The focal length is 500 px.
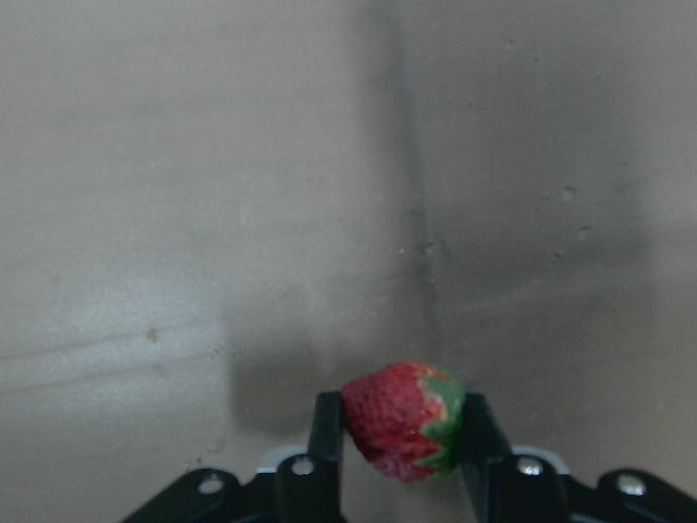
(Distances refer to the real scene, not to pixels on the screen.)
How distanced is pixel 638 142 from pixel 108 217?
0.175m

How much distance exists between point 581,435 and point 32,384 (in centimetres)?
17.7

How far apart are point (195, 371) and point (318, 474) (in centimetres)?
6.0

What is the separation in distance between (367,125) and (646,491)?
0.119 m

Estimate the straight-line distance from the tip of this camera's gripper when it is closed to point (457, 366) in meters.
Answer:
0.033

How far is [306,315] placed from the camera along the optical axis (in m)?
0.158

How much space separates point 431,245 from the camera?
0.164 meters

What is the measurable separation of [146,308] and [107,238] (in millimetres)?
24

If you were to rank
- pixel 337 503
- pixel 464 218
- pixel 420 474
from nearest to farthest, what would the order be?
pixel 337 503 → pixel 420 474 → pixel 464 218

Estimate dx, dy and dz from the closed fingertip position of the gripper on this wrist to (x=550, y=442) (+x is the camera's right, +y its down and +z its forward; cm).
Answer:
(5.6, 0.4, 1.4)

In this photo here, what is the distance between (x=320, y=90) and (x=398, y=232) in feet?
0.164

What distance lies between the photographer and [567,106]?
169 millimetres

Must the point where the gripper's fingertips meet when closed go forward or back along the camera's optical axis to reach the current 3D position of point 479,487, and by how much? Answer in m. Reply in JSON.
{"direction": "back", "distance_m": 0.032}

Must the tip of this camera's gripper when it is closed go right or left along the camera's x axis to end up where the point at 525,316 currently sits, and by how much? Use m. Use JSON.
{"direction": "right", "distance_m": 0.046}

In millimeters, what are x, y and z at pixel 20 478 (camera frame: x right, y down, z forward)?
(-97, 63, 147)

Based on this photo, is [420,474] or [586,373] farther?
[586,373]

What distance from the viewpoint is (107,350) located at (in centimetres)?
14.9

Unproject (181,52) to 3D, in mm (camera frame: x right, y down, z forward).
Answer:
(-50, -62, 148)

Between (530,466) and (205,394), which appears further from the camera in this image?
(205,394)

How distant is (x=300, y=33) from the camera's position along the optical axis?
15.3 cm

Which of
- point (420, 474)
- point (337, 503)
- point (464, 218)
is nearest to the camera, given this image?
point (337, 503)

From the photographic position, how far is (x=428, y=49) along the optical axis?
160 millimetres

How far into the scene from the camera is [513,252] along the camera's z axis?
16.8 cm

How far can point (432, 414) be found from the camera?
0.136m

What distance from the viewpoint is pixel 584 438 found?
0.176m

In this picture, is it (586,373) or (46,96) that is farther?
(586,373)

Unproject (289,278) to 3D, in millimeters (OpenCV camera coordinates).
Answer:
(-19, 5, 157)
